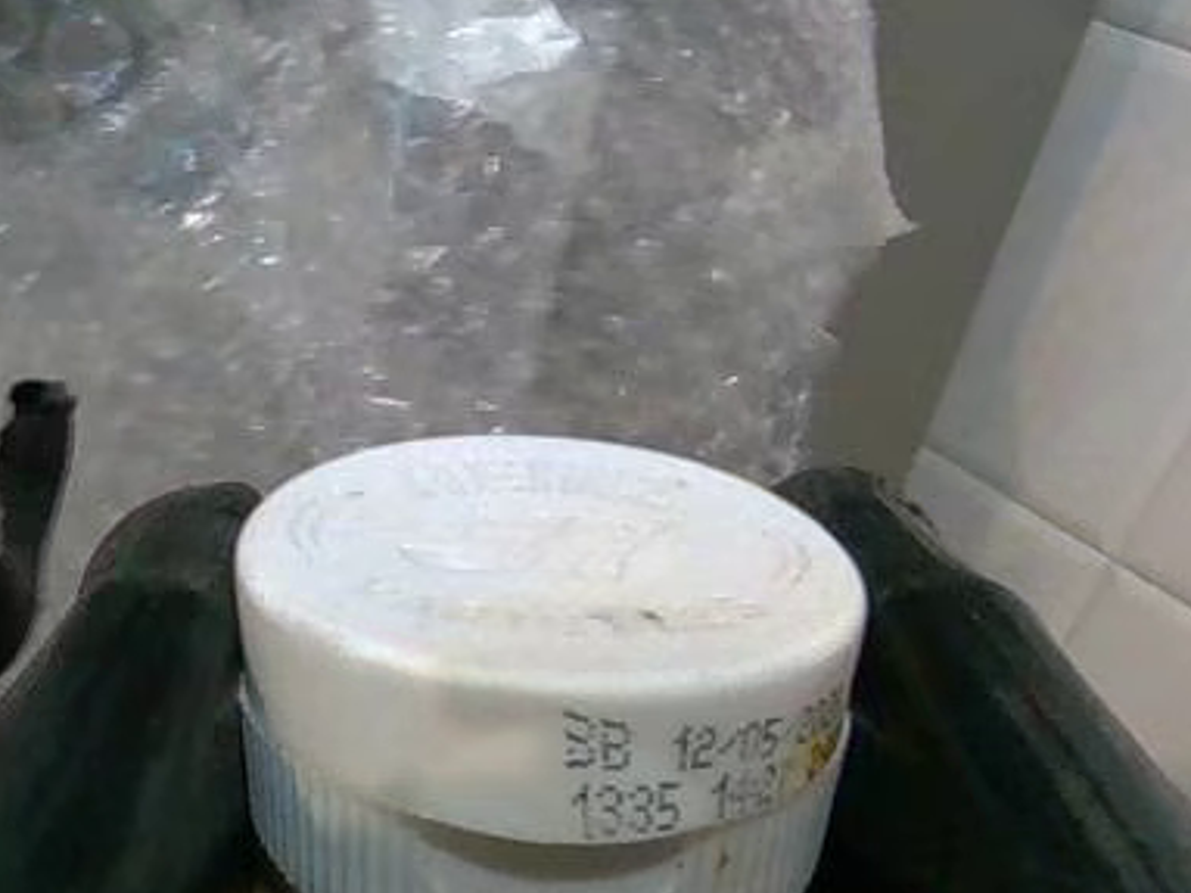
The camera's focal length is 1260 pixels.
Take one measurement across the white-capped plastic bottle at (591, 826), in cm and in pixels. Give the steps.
Physical size ≈ 3.1 cm
Endpoints: (256, 826), (825, 826)
Apparent size = 825 − 256 = 569 px
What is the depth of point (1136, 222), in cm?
54.1
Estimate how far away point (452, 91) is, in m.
0.18
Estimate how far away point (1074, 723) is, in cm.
6.3
